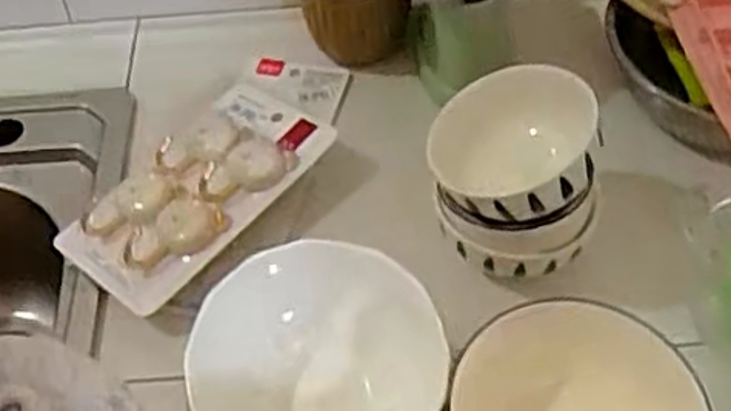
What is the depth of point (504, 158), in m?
0.58
